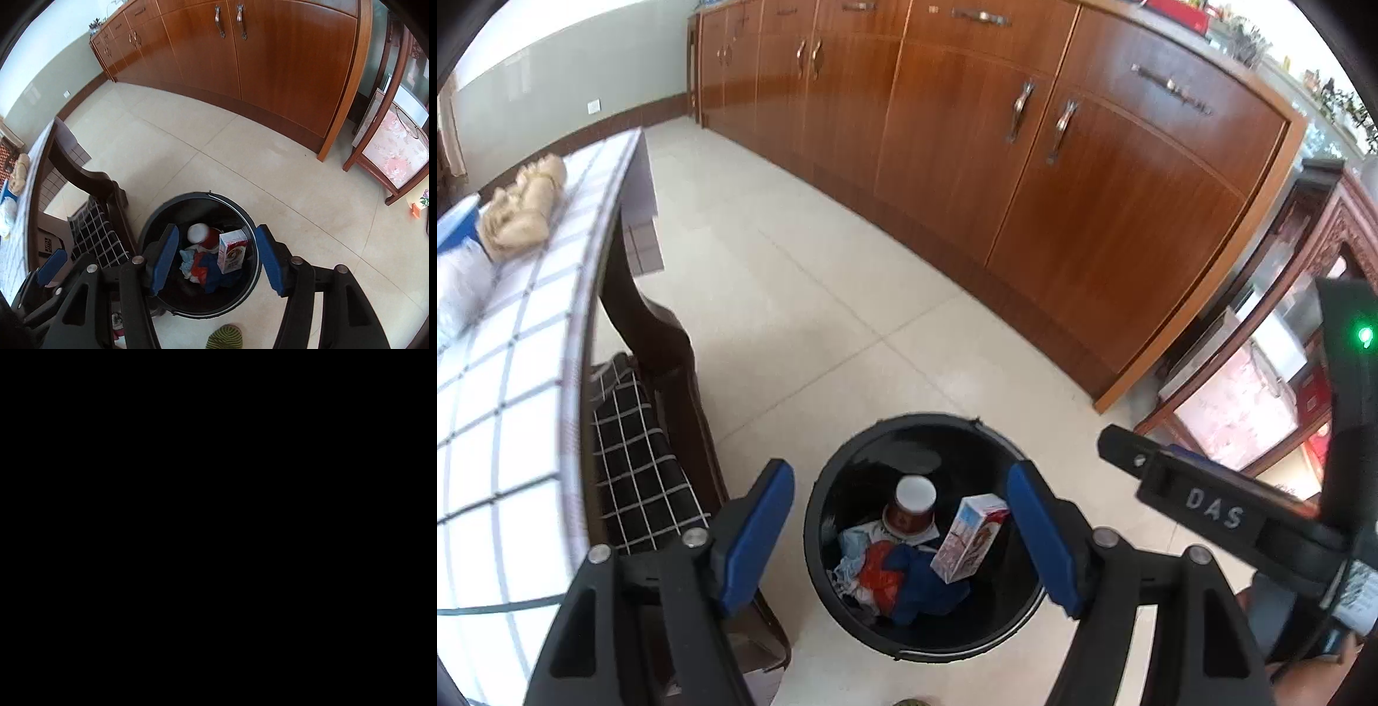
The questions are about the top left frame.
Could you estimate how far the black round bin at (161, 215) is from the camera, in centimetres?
roughly 32.4 centimetres
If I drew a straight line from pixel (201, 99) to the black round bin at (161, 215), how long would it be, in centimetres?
roughly 75.3 centimetres
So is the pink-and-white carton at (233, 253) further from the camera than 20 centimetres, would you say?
yes
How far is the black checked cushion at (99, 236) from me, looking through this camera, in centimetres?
roughly 44.7 centimetres
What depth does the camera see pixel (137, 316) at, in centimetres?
roughly 4.1 centimetres
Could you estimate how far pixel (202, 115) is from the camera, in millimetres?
roughly 793 millimetres
